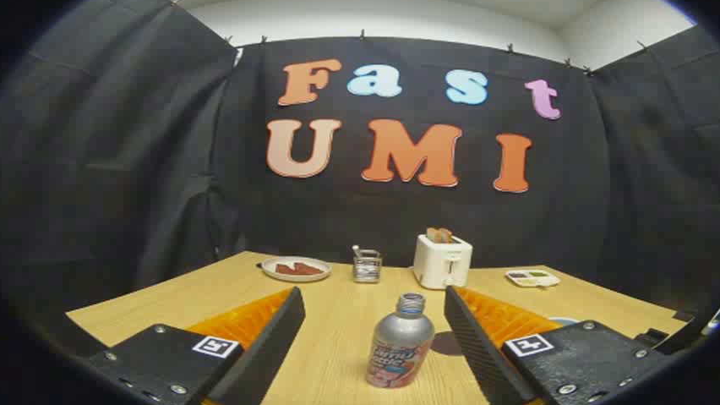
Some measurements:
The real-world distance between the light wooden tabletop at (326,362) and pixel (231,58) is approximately 1.446 metres.
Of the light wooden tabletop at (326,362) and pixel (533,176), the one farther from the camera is pixel (533,176).
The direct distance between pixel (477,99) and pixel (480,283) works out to 0.788 metres.
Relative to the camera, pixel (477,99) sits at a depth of 0.959 metres.
